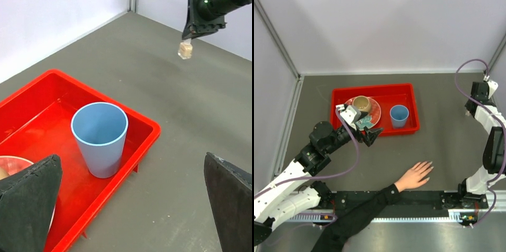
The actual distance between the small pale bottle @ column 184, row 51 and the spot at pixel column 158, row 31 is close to 21.9 centimeters.
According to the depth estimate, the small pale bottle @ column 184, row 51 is 62.5 centimeters from the camera.
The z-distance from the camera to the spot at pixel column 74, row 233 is 32.7 centimeters.
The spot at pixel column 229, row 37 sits 73.4 centimeters from the camera.
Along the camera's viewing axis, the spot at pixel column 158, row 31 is 80.4 centimeters out.
